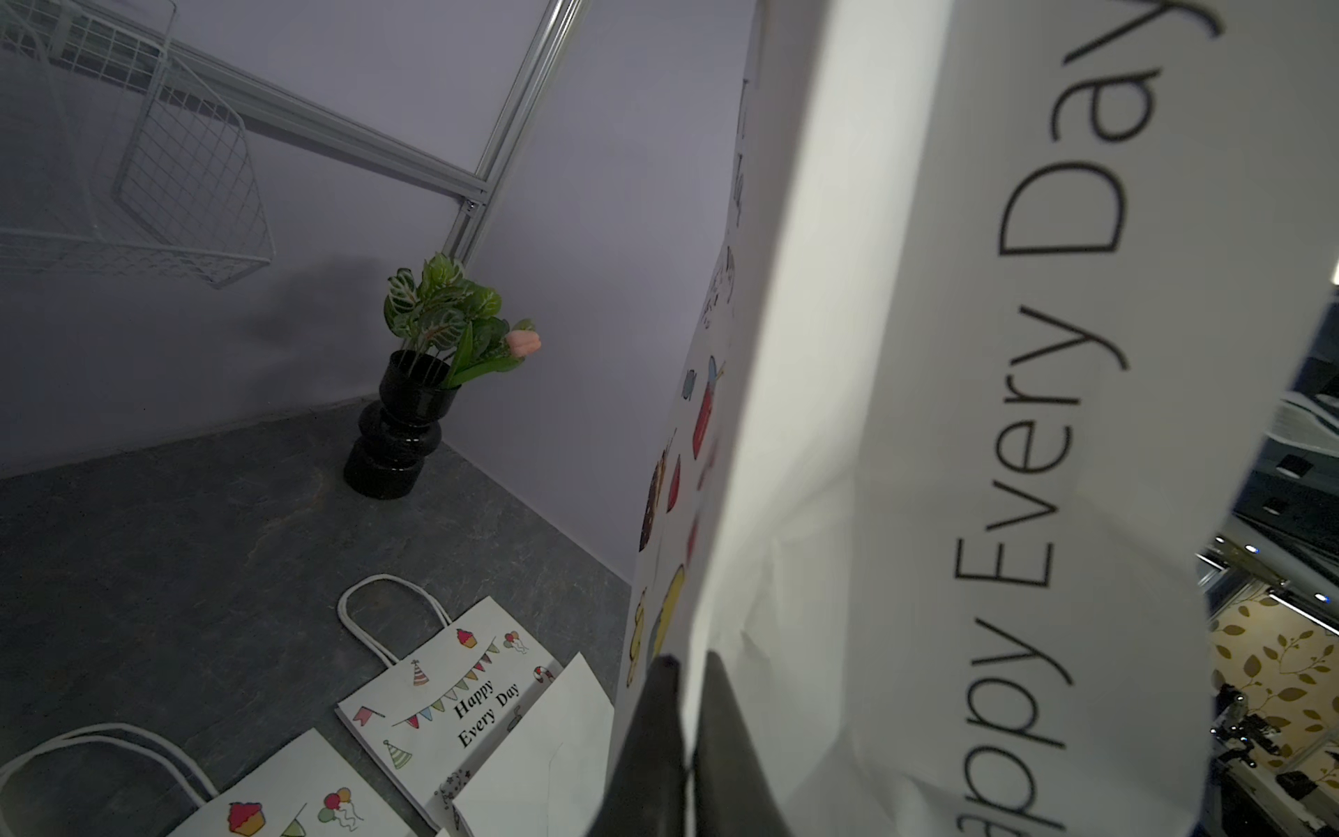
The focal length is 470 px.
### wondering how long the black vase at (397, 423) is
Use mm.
Maybe 197 millimeters.

